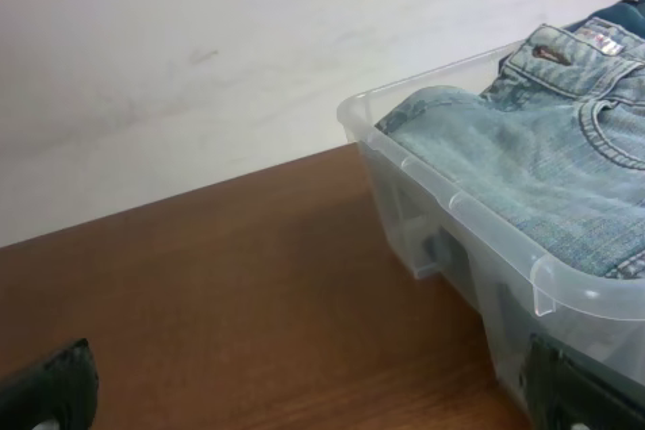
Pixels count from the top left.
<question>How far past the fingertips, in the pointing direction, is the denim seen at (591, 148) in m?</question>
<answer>0.165 meters in the pointing direction.</answer>
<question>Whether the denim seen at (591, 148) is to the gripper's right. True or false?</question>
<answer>true</answer>
